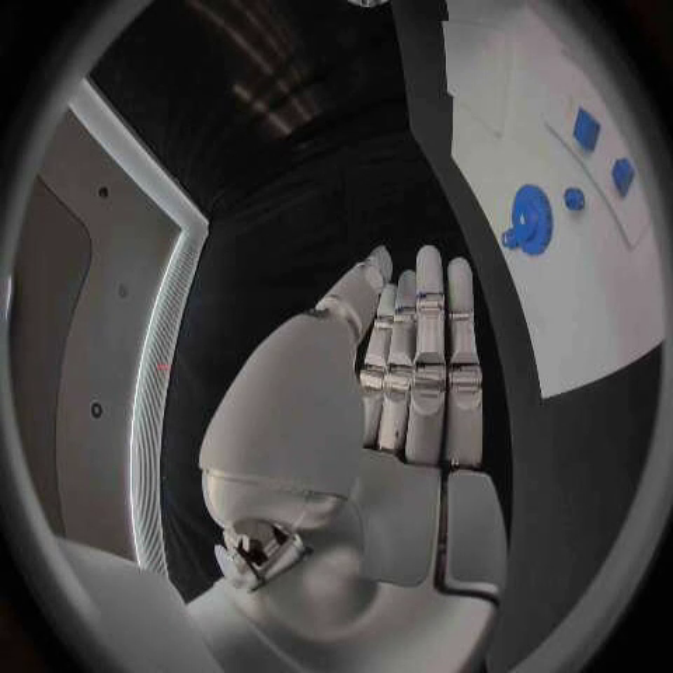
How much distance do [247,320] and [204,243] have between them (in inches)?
46.88

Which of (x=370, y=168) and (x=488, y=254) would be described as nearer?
(x=488, y=254)

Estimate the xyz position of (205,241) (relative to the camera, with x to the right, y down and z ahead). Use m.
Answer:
(-1.292, -0.740, 1.490)

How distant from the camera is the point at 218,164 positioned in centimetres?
113.3

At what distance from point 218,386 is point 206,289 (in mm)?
675

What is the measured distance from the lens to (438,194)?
28.29 inches

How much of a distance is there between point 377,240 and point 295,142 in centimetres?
90.1

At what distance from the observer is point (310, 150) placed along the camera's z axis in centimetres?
106.7

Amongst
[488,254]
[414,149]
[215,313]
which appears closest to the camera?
[488,254]

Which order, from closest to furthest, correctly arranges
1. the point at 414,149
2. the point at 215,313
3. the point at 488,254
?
the point at 488,254, the point at 414,149, the point at 215,313

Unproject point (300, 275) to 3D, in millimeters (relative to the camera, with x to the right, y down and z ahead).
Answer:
(-186, -240, 894)

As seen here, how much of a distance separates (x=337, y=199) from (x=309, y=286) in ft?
1.42

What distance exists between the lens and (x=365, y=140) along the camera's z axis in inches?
38.43

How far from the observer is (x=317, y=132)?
96.1cm

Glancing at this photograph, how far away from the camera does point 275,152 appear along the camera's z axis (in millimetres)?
1083

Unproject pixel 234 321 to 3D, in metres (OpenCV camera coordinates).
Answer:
(-0.604, -0.072, 1.007)

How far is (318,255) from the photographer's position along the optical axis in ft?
2.88

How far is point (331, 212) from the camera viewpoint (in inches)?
36.20

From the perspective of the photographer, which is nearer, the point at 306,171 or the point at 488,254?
the point at 488,254

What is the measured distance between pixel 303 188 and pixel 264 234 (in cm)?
34.5

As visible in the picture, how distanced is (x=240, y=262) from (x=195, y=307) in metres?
0.55

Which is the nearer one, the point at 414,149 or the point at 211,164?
the point at 414,149

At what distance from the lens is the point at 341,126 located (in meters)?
0.92
